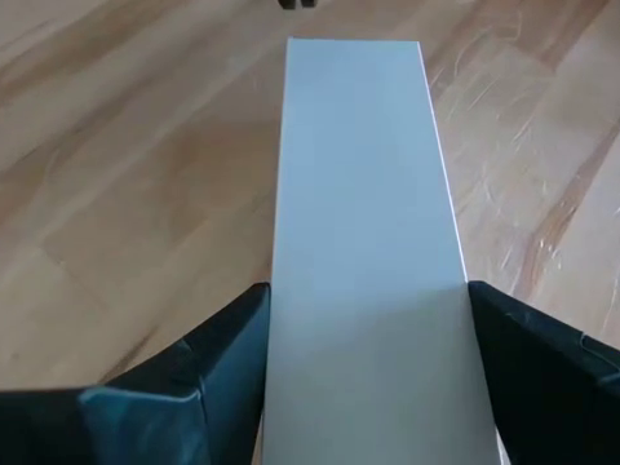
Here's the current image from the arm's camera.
**Determine the distance from the surface at x=605, y=429 to the surface at x=386, y=416.**
~3.9 centimetres

**From where the camera sits, does the surface at x=67, y=32 lie nearer than the surface at x=605, y=429? Yes or no?**
no

**Straight-line distance, the surface at x=226, y=253 to the surface at x=12, y=101?**
~12.8 centimetres

**What's the depth to the surface at x=386, y=416?**
~8.4 centimetres

**Does the camera see the surface at x=594, y=122 from a shorter distance than the surface at x=226, y=253? Yes or no?**
no

